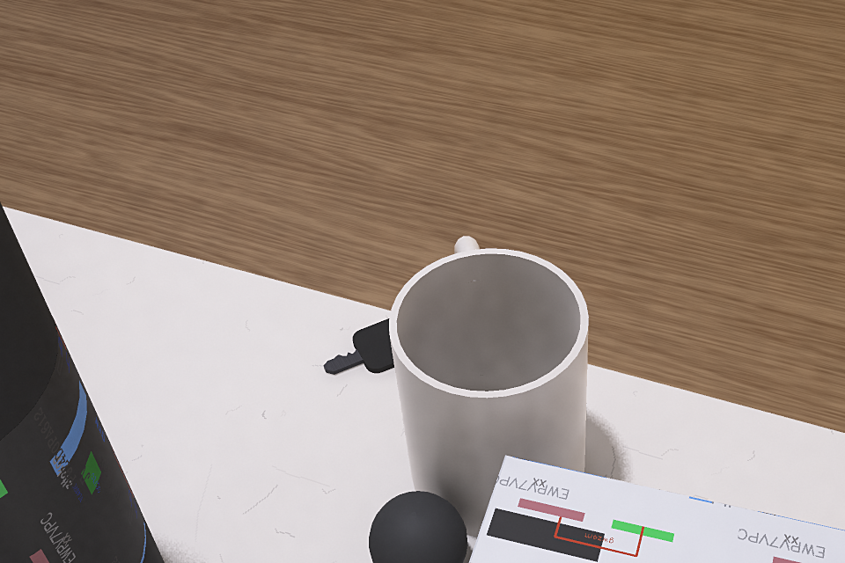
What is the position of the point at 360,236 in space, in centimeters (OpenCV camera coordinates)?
(-9.7, -7.1, 188.4)

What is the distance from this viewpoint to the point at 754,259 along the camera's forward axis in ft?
5.839

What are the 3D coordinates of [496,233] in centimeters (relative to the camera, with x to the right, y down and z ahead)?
(11.5, -7.4, 186.3)

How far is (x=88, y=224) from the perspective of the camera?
1955 mm

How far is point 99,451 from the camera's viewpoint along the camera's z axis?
1.389 ft

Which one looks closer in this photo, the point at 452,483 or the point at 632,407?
the point at 452,483

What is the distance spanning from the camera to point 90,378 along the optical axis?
586mm

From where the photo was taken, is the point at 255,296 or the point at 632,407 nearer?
the point at 632,407

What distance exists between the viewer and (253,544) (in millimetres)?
514

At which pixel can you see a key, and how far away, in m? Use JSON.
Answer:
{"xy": [366, 351], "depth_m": 0.578}

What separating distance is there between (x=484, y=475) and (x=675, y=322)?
1.281 metres

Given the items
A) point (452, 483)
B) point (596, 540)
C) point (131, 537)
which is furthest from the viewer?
point (452, 483)

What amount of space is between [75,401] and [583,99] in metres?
1.751

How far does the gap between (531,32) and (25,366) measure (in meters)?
1.943

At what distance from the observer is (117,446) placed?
0.556m

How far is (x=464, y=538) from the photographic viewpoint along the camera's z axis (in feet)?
1.568

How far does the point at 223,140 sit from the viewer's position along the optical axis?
2.076 m

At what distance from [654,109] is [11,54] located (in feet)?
3.999
